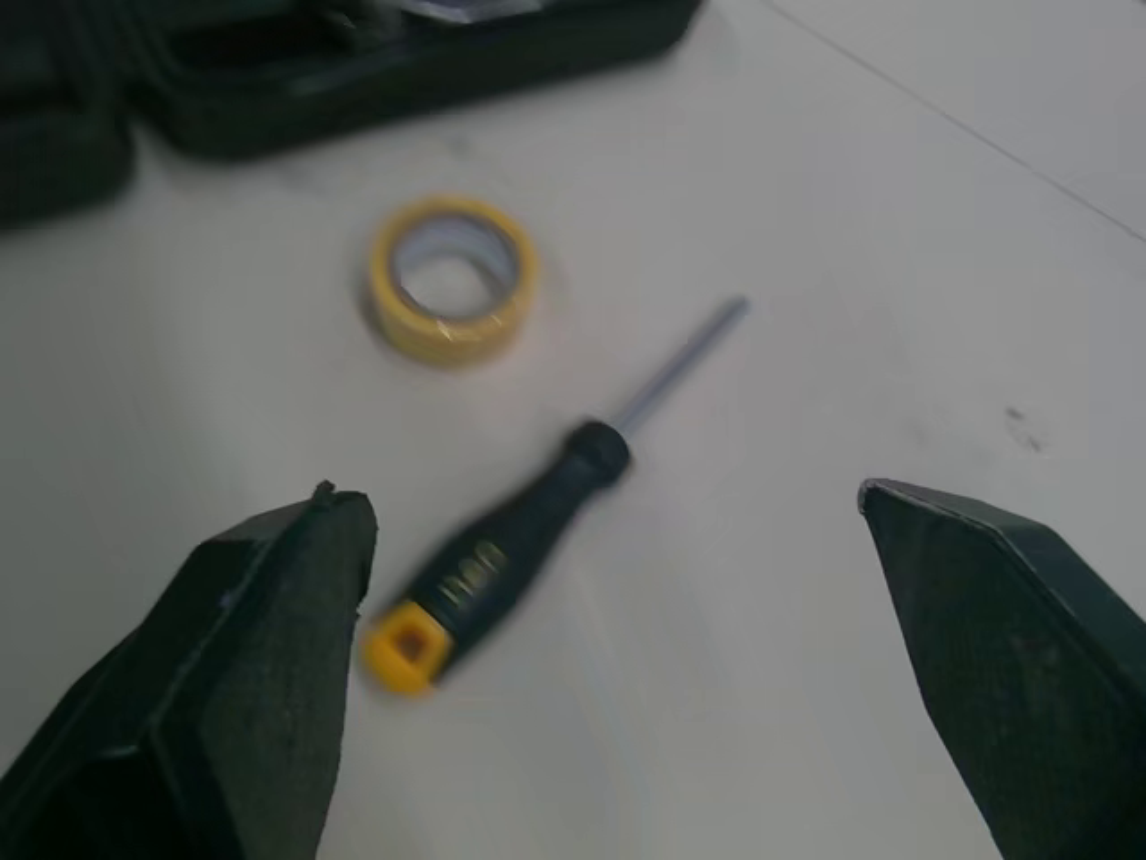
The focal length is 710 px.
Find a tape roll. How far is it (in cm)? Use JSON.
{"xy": [439, 228], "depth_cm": 19.8}
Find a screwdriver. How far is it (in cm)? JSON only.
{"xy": [478, 574], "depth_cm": 15.8}
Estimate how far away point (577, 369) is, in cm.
19.7
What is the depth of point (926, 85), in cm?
27.4
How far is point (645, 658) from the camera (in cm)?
16.9
